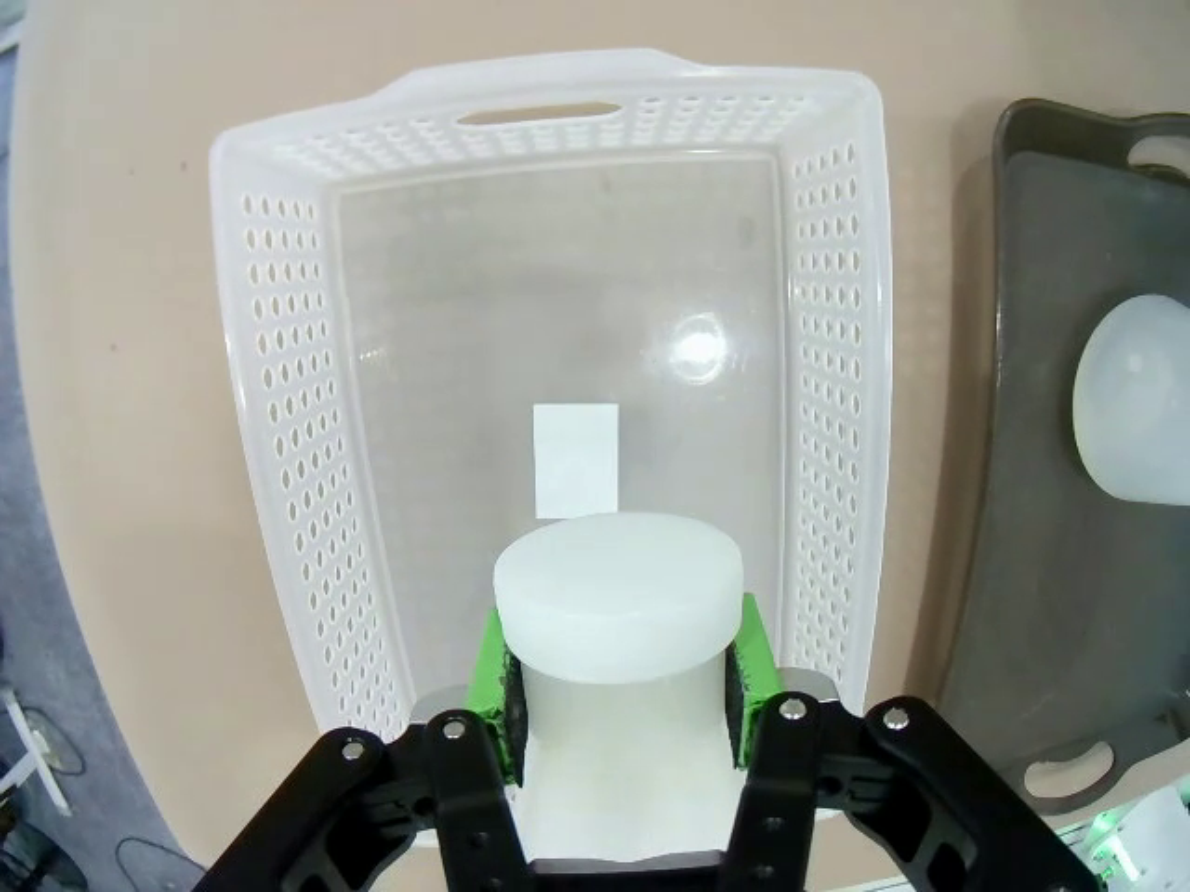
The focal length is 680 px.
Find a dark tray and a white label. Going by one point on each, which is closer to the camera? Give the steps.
Dark tray: pixel (1071, 645), depth ≈ 31.2 cm
White label: pixel (577, 435), depth ≈ 27.5 cm
Depths: 27.5 < 31.2
Closer to the camera: white label
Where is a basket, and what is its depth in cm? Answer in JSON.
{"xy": [638, 231], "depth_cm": 25.2}
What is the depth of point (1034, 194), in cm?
24.2
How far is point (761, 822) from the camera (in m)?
0.081
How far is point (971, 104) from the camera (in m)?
0.235
